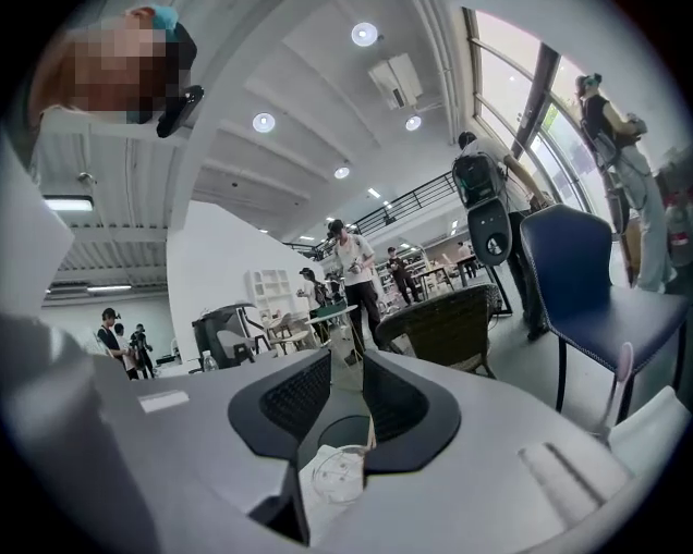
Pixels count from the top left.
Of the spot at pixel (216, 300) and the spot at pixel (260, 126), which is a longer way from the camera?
The spot at pixel (260, 126).
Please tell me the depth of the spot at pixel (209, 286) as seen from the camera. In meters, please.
Around 2.23 m.
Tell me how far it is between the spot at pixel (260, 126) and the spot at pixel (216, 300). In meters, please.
Around 3.82 m.
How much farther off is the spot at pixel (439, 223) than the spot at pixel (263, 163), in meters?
Around 0.90 m.
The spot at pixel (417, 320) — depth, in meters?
Around 0.48 m.
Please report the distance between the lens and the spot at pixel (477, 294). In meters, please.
Around 0.42 m.
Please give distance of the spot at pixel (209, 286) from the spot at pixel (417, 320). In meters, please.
Around 3.00 m.
